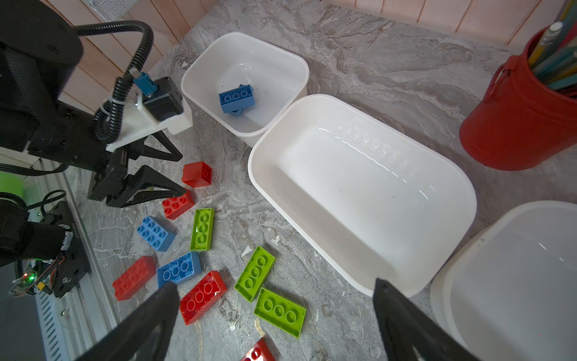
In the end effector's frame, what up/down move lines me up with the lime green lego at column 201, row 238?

Down 0.145 metres

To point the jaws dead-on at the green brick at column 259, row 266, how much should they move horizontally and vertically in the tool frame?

Left 0.028 metres; down 0.145 metres

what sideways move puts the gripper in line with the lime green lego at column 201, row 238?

Left 0.129 metres

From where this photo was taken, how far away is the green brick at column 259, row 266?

0.287 metres

